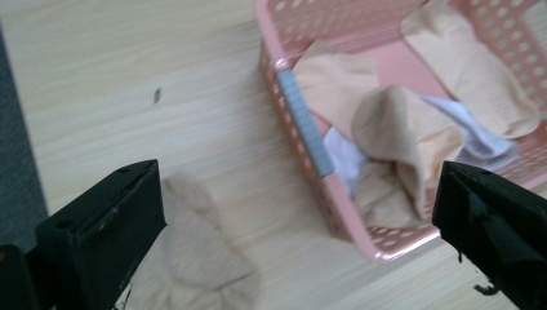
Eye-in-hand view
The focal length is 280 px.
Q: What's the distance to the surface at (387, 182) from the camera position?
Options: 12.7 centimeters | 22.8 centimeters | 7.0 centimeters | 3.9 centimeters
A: 22.8 centimeters
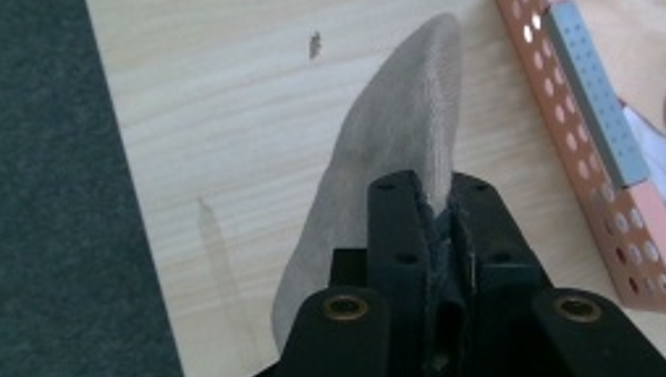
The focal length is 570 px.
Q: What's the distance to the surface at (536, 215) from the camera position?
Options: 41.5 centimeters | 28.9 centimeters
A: 28.9 centimeters
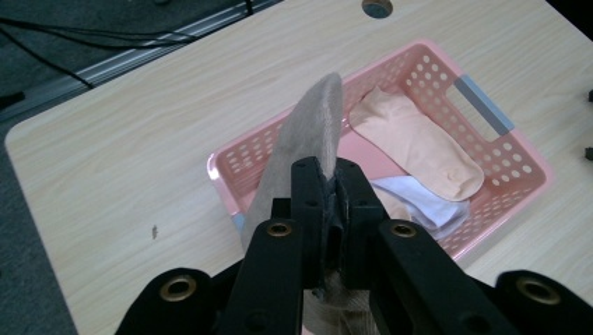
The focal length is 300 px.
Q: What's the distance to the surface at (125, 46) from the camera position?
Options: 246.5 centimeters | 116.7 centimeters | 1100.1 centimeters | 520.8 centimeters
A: 116.7 centimeters
